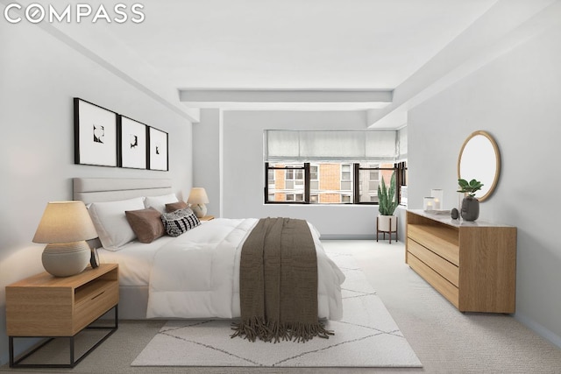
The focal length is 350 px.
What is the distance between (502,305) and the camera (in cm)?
305

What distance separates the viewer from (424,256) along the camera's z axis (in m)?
4.03

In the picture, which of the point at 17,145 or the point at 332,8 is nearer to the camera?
the point at 17,145

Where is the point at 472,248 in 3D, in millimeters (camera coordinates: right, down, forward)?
(1659, 531, 3064)

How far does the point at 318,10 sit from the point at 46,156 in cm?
240

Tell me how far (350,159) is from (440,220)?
3543 millimetres

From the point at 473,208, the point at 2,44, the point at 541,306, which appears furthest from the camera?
the point at 473,208

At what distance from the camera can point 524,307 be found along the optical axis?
2918 mm

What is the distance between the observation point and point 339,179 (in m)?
7.20

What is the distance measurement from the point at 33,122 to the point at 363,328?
2903 millimetres

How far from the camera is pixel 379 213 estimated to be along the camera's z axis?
6648 mm

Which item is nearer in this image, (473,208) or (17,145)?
(17,145)

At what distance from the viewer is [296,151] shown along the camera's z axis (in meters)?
7.01

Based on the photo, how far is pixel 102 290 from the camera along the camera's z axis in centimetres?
257

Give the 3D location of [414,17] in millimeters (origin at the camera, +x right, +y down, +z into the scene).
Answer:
(1126, -1432, 2980)

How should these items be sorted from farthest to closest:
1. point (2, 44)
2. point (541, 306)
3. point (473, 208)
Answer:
point (473, 208) > point (541, 306) > point (2, 44)

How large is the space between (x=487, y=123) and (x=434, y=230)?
1322mm

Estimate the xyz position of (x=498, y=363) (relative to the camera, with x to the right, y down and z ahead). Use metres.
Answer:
(1.42, 1.15, 2.31)

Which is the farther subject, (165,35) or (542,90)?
(165,35)

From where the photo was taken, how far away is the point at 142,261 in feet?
9.57

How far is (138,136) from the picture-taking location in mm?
4129

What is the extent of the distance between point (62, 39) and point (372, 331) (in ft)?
11.0

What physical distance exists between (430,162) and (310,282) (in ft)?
9.97
